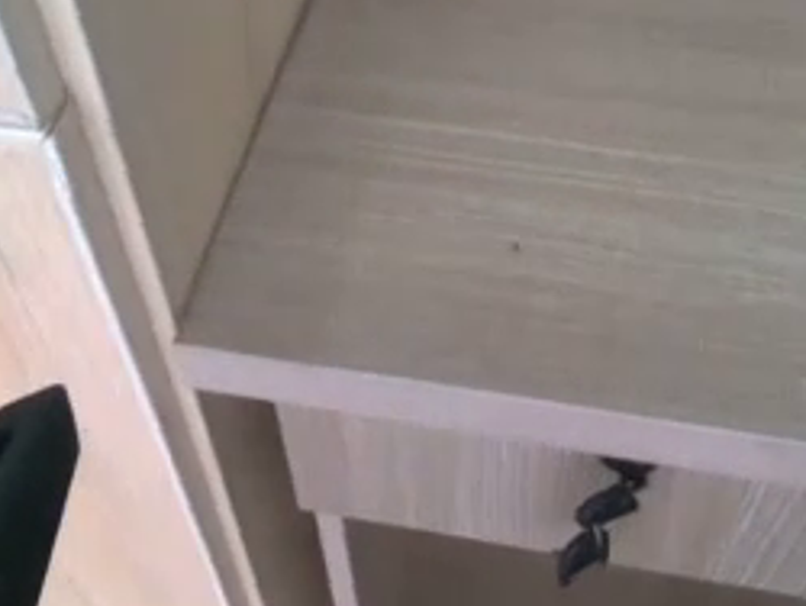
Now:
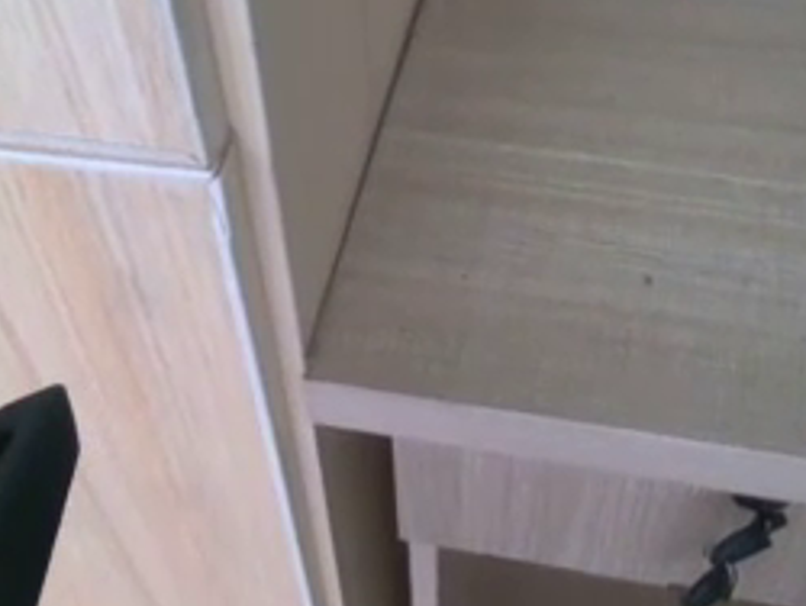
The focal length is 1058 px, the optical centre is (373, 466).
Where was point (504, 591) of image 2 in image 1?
[435, 572]
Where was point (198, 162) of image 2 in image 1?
[29, 122]
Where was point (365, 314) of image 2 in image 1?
[239, 280]
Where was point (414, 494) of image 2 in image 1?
[304, 462]
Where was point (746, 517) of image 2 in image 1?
[611, 478]
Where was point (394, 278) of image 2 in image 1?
[270, 246]
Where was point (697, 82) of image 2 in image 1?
[581, 58]
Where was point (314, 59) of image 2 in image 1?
[167, 28]
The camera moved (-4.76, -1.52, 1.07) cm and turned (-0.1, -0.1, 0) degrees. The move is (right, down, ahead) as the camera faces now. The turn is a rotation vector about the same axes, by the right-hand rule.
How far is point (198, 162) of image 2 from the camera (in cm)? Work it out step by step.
Match in image 1: (29, 122)
Lens distortion: small
Corrected for the turn = (29, 122) rotated by (0.1, 0.1, 0) degrees = (31, 120)
Disparity in x = 31 − 198 = -167 px
Pixels from centre = 31 − 373 = -342 px
Depth = (focal length × move right − pixels from centre × move ahead) / disparity = (1058 × (-4.76) − (-342) × 1.07) / (-167) = (-5036.08 − (-365.94)) / (-167) = -4670.14 / (-167) = 28.0 cm
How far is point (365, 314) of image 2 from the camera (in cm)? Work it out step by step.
Match in image 1: (239, 280)
Lens distortion: small
Corrected for the turn = (239, 280) rotated by (0.1, 0.1, 0) degrees = (241, 278)
Disparity in x = 241 − 365 = -124 px
Pixels from centre = 241 − 373 = -132 px
Depth = (focal length × move right − pixels from centre × move ahead) / disparity = (1058 × (-4.76) − (-132) × 1.07) / (-124) = (-5036.08 − (-141.24)) / (-124) = -4894.84 / (-124) = 39.5 cm
